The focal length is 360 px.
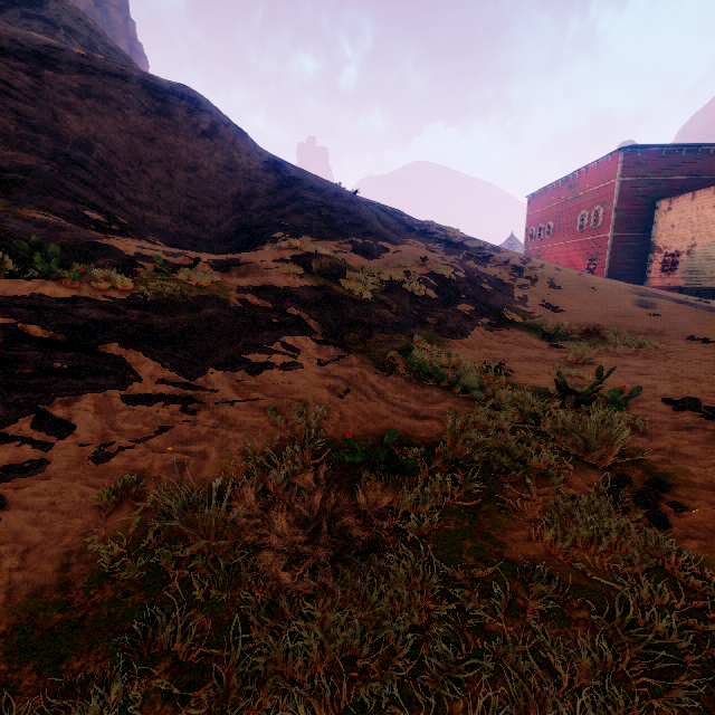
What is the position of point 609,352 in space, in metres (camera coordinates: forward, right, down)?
(8.47, 5.97, -0.12)

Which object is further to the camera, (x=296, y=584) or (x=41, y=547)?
(x=41, y=547)

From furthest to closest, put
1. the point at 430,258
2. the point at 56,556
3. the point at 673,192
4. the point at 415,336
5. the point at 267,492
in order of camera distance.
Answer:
the point at 673,192 > the point at 430,258 > the point at 415,336 > the point at 267,492 > the point at 56,556

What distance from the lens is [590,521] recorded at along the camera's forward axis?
2582mm

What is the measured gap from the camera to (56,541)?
89.3 inches

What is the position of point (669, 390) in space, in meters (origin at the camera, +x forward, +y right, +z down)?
(5.64, 4.93, 0.52)

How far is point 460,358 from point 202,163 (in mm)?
12807

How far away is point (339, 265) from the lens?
10109 millimetres

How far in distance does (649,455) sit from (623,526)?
1.52 meters

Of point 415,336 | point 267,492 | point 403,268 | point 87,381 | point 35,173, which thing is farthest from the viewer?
point 403,268

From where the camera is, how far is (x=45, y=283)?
435cm

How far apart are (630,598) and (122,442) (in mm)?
3719

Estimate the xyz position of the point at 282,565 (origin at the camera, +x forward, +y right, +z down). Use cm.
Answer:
(210, -44, 122)

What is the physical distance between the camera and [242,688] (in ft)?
4.93

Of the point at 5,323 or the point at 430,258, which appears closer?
the point at 5,323

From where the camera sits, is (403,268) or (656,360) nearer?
(656,360)

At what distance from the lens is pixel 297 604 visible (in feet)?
6.63

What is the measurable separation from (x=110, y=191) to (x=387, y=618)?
12.2m

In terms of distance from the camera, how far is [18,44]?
35.5 feet

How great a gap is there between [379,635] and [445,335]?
765cm

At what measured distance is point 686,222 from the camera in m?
23.8

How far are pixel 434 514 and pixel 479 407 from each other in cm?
218

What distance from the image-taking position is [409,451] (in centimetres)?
342
